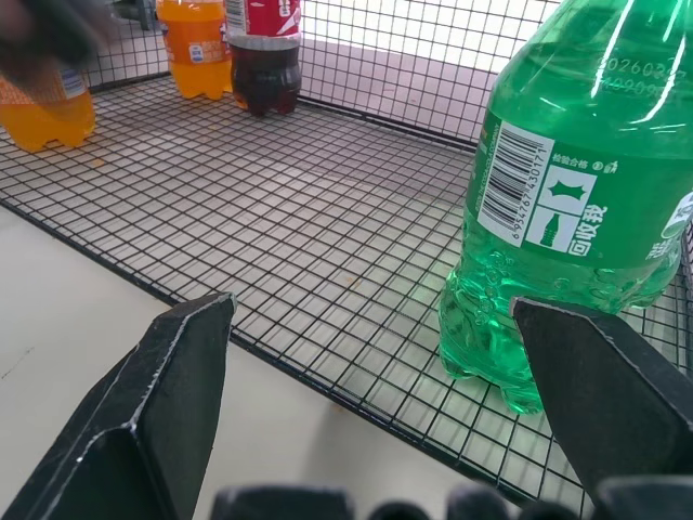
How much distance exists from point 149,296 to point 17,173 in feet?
0.55

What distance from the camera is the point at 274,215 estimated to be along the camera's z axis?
0.27 meters

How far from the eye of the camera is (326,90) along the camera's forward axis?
0.42 m

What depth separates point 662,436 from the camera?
0.06 metres

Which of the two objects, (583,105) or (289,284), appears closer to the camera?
(583,105)

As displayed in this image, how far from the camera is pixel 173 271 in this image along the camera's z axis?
0.709 ft

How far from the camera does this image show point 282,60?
0.35 meters

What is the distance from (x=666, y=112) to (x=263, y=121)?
33.2 cm

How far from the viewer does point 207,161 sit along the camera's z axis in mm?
315

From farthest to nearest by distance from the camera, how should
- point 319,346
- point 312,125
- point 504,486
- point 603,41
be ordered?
point 312,125 > point 319,346 > point 504,486 > point 603,41

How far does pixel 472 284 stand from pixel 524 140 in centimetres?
5.4

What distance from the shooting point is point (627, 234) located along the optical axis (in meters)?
0.11

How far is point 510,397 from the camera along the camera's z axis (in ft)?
0.53

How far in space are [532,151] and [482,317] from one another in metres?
0.06

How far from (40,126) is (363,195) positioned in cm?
22.2

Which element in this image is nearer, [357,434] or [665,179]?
[665,179]

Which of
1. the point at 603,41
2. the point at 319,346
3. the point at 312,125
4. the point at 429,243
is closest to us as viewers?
the point at 603,41

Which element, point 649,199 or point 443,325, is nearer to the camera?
point 649,199

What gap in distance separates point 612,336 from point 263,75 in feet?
1.14

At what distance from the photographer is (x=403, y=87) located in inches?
16.47

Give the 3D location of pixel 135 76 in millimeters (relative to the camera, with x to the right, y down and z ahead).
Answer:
(-217, -193, 446)

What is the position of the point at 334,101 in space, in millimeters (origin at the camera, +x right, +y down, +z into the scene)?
(-7, -153, 412)

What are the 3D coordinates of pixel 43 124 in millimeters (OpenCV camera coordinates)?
(-200, -91, 284)
